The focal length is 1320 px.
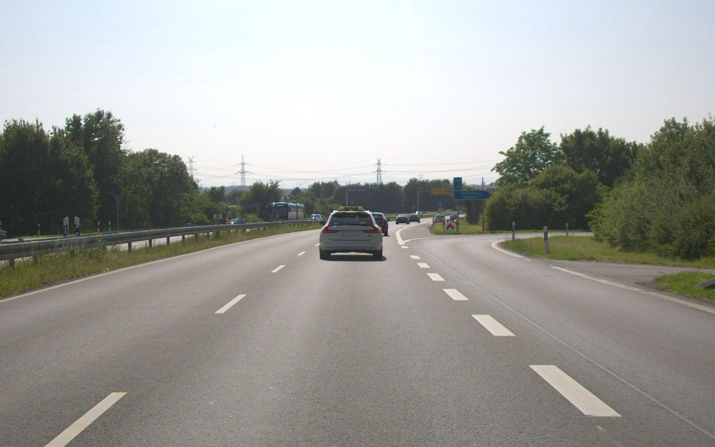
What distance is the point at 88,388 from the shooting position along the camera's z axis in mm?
10934

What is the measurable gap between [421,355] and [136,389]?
3635 mm

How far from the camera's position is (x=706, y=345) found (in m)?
14.9

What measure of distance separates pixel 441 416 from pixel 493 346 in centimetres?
493

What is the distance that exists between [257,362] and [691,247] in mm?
40550

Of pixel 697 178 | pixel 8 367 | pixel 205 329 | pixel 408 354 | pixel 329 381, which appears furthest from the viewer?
pixel 697 178

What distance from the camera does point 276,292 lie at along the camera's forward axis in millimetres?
23410

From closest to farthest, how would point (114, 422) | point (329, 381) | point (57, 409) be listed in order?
point (114, 422)
point (57, 409)
point (329, 381)

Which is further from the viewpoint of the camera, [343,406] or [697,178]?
[697,178]

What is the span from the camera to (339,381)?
11569 millimetres

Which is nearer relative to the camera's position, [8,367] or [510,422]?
[510,422]

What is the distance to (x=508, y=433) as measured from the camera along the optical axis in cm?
896

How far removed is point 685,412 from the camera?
9955mm

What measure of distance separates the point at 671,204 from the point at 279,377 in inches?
1821

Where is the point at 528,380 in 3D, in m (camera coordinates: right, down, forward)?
(1.53, 1.40, 11.82)

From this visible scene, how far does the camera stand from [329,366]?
41.4 ft

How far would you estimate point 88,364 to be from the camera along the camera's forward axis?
12.6 m

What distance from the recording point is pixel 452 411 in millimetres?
9877

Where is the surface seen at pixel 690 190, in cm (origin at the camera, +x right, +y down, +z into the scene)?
(1395, -135, 5528)

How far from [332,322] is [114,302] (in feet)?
15.6

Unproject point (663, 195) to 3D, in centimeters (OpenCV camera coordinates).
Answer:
(1325, -121, 5716)

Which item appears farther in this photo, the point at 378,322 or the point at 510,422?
the point at 378,322

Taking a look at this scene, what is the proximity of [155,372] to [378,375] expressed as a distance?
203cm
